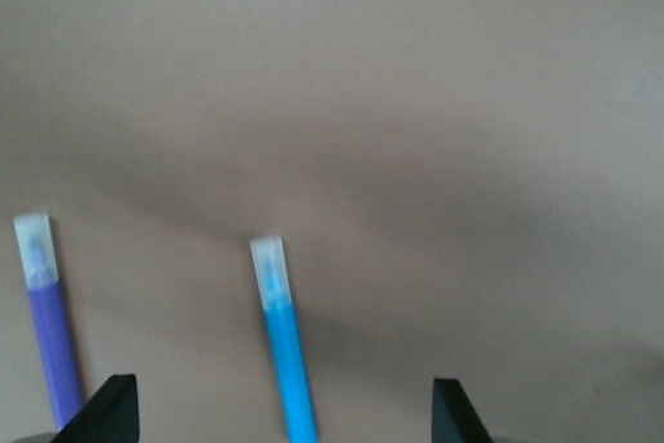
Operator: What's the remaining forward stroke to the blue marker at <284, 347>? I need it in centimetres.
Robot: Around 9.4 centimetres forward.
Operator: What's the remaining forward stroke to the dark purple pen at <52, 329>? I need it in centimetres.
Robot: Around 9.9 centimetres forward.
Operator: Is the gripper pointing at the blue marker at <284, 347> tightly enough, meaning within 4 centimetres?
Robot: Yes.
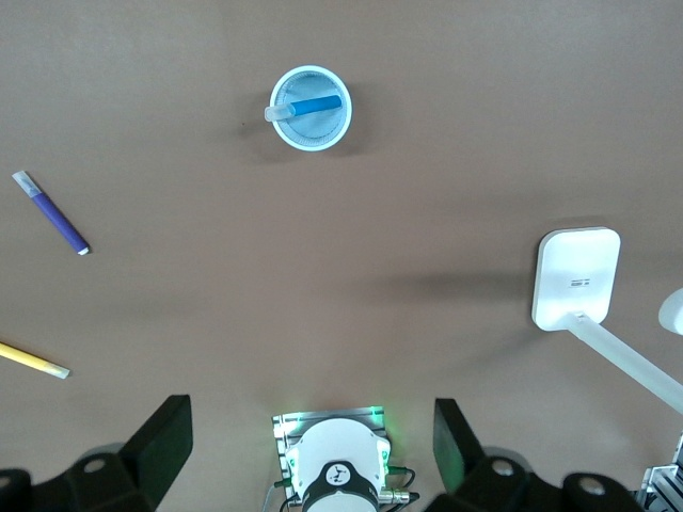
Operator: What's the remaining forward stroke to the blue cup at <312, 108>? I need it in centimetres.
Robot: Around 35.1 centimetres forward.
